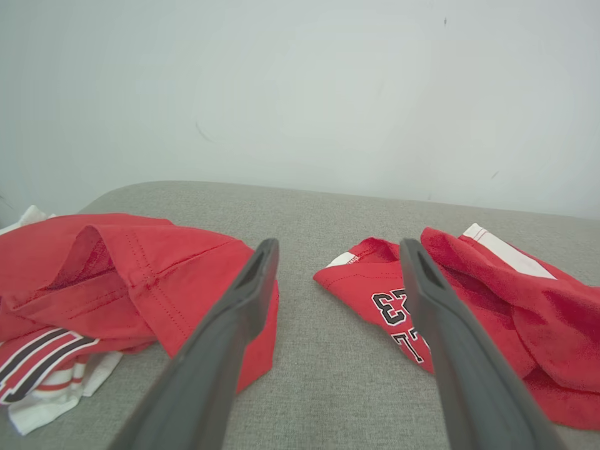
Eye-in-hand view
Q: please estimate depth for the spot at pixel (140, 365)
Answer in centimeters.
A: About 21.1 cm.
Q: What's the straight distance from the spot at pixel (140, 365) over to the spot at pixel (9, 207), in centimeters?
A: About 69.9 cm.
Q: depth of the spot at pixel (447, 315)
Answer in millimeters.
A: About 70 mm.
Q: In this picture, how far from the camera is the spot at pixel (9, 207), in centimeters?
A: About 68.0 cm.
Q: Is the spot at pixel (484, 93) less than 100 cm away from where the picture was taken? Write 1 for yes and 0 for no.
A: 1
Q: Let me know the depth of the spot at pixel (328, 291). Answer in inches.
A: About 9.7 in.
